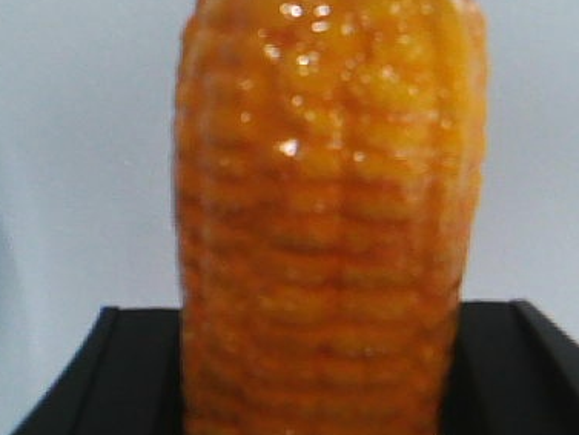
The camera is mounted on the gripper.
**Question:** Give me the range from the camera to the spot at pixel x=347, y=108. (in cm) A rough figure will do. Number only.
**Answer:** 8

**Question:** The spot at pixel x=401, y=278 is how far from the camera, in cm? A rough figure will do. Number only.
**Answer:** 9

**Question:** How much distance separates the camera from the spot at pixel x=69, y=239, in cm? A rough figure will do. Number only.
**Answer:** 20

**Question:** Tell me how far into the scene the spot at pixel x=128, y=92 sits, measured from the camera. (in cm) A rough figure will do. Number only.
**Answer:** 20

